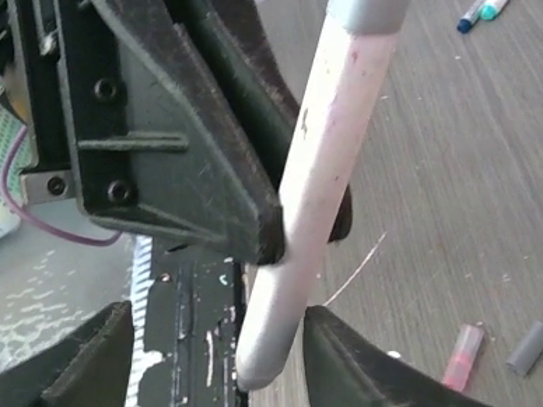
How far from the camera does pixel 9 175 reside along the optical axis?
77.4cm

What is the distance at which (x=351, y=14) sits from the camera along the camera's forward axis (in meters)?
0.089

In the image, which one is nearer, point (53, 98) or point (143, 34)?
point (143, 34)

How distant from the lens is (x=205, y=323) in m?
0.469

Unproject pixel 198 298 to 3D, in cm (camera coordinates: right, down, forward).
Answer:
(-6.7, 8.6, 49.0)

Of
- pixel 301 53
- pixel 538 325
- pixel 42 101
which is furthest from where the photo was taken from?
pixel 301 53

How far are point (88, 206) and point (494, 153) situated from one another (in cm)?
33.0

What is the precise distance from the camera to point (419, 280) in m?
0.384

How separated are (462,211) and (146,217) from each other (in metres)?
0.298

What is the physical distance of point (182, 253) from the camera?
53.3cm

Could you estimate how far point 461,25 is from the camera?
0.489 meters

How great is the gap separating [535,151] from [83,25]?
33.3 centimetres

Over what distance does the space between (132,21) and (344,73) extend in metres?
0.064

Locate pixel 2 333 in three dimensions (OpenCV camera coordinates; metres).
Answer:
(-0.332, 0.160, 0.641)

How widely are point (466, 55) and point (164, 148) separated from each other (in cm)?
40.3

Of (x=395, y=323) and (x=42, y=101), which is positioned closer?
(x=42, y=101)

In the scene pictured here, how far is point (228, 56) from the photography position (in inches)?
5.62

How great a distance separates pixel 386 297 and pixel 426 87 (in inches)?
7.56

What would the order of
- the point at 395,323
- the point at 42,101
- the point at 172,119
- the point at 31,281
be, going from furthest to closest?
1. the point at 31,281
2. the point at 395,323
3. the point at 42,101
4. the point at 172,119

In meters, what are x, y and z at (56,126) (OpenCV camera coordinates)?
(-0.068, -0.024, 0.171)

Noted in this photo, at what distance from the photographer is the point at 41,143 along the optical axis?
16.8 cm

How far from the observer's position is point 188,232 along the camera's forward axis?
133mm
